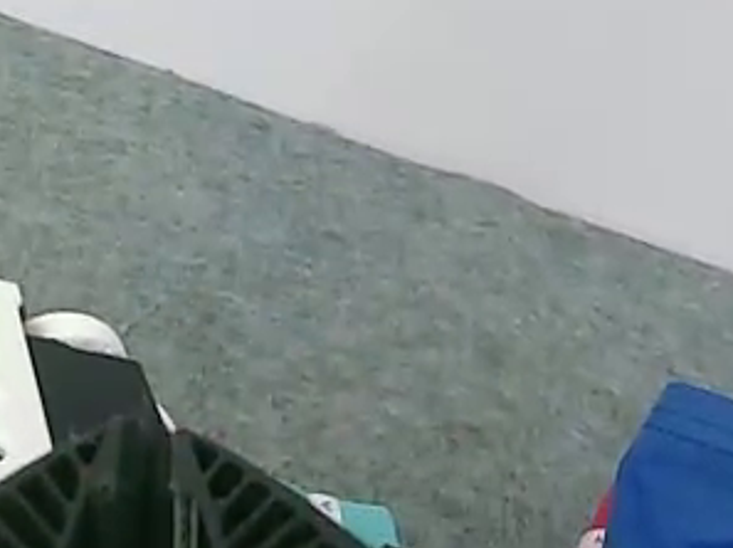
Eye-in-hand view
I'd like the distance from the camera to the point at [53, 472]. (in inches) 4.6 inches.
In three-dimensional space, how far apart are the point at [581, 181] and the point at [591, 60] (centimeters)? 7.0 centimeters.
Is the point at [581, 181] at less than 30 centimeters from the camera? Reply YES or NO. NO.
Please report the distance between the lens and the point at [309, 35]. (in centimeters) 59.1 centimeters.
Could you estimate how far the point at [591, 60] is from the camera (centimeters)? 57.0 centimeters.
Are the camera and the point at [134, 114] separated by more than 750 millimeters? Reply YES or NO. NO.
